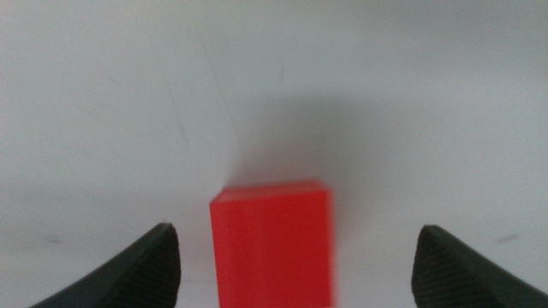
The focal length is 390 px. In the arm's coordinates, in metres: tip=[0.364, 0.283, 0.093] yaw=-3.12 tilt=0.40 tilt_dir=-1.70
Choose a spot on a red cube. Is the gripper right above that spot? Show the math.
Red cube: at (286, 251)
Going straight down, the gripper lands at: (282, 239)
Offset right in the picture ≈ 0.001 m
Offset up in the picture ≈ -0.005 m
Picture right, in the arm's axes = (cos(yaw), sin(yaw)) = (cos(-3.12), sin(-3.12)) = (-1.000, -0.022)
Picture up, in the arm's axes = (-sin(yaw), cos(yaw)) = (0.022, -1.000)
Move = offset right × picture right + offset up × picture up = 0.001 × (-1.000, -0.022) + (-0.005) × (0.022, -1.000) = (-0.001, 0.005) m
Target = tip + move = (0.364, 0.283) + (-0.001, 0.005) = (0.363, 0.288) m
Length of the move = √((-0.001)² + 0.005²) = 0.005 m
Lined up (within 0.02 m)? 0.005 < 0.02, so yes
